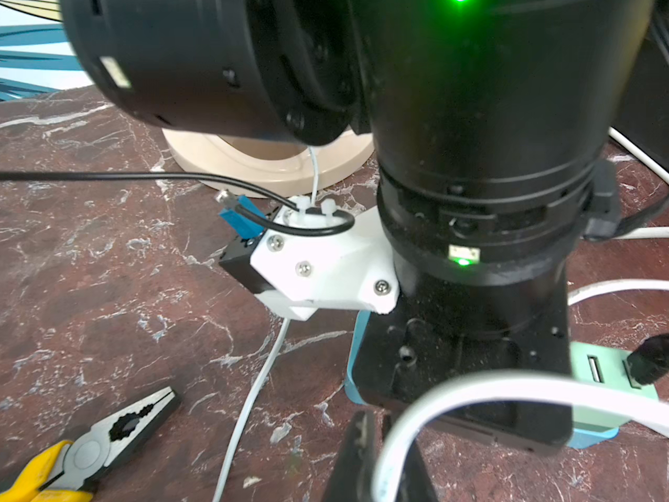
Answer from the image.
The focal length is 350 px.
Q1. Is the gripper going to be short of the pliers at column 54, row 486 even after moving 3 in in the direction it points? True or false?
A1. false

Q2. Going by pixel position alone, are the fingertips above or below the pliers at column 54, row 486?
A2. The fingertips appear above the pliers at column 54, row 486 in the picture.

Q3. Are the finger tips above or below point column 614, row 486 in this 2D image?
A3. The finger tips appear above point column 614, row 486 in the 2D image.

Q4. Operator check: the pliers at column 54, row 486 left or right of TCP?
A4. Should be left.

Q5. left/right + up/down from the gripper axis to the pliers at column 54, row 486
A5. It's 6.3 in left and 3.9 in down in the gripper's frame.

